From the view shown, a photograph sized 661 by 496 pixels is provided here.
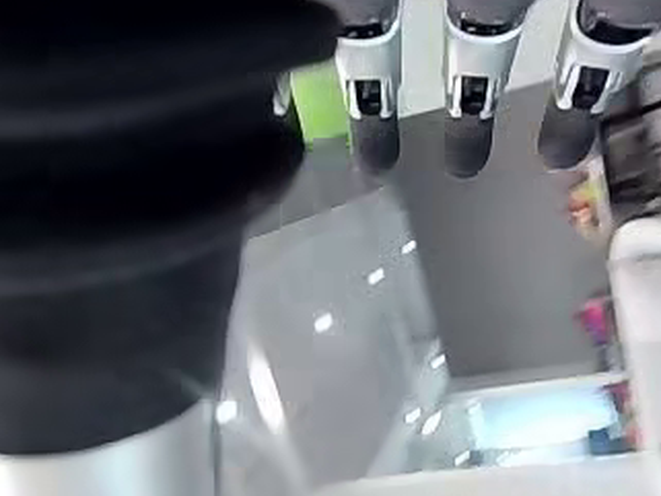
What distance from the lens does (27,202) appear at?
0.064 meters

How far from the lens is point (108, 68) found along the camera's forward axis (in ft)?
0.188

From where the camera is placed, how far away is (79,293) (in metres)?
0.073

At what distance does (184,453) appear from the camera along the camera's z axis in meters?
0.093

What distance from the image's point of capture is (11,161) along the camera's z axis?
0.062 metres

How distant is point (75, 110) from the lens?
0.193 ft

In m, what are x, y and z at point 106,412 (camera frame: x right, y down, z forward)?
(-0.030, 0.022, 0.083)

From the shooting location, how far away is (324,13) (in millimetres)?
69

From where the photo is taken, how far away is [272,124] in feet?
0.236

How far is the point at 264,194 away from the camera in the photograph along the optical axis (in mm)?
72
